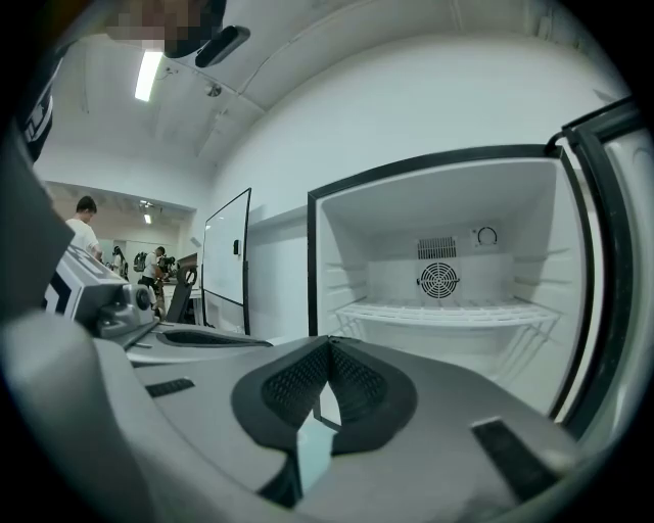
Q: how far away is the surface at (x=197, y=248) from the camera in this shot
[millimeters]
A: About 2252 millimeters from the camera.
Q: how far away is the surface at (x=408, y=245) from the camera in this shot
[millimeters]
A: About 348 millimeters from the camera.
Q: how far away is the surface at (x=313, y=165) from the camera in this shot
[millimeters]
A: About 903 millimeters from the camera.
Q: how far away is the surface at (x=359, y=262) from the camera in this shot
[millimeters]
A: About 349 millimeters from the camera.
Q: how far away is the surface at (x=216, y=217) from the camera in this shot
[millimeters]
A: About 1455 millimeters from the camera.
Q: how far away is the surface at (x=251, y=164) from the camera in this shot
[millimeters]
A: About 1426 millimeters from the camera.
